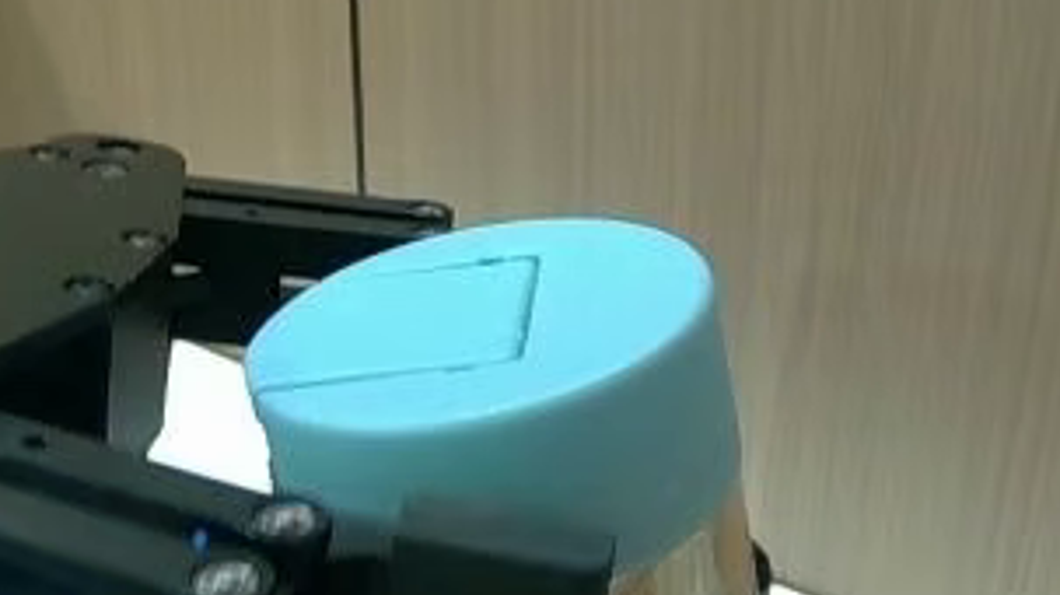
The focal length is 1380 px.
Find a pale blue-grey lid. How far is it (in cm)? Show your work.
Position in the image: (526, 362)
Edge pixels: (253, 395), (732, 395)
Size in the image = 732 − 253 = 479 px
True size ≈ 4.3 cm
Depth = focal length × true size ÷ size in the image = 1380 × 4.3 ÷ 479 = 12.4 cm
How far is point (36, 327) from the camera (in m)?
0.124
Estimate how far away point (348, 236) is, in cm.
18.1
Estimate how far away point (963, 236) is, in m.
0.509
